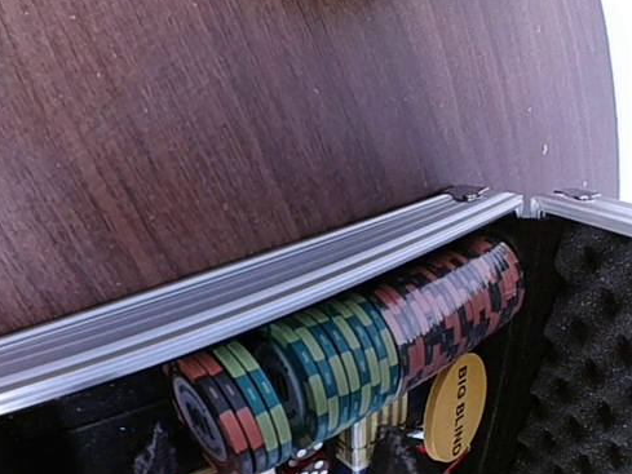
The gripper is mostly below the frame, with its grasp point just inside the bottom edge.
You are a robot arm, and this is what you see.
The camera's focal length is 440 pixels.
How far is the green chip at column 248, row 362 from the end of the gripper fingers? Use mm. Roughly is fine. 23
